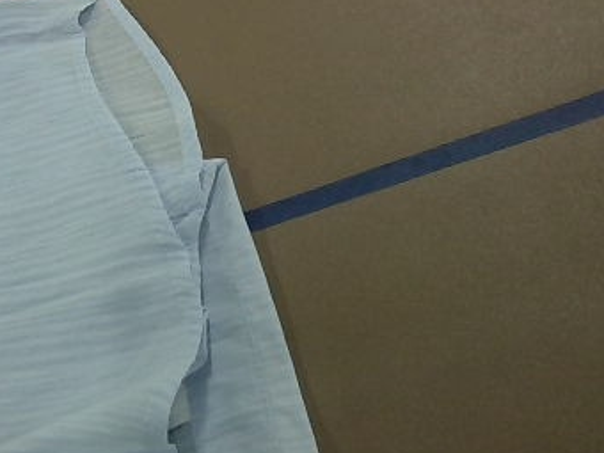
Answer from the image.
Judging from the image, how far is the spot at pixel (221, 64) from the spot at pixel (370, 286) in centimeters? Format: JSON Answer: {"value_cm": 13.2}
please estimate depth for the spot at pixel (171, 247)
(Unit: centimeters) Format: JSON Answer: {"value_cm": 33.3}
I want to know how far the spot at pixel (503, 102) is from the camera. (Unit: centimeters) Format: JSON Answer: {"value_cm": 32.5}
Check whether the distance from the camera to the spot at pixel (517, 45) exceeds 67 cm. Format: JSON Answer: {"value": false}
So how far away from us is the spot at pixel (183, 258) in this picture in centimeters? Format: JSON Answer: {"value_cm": 33.0}
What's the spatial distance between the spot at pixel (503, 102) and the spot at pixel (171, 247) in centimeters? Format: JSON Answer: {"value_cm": 14.3}
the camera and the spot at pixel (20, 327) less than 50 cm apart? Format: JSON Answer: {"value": true}
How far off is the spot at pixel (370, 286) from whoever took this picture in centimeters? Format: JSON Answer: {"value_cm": 30.6}
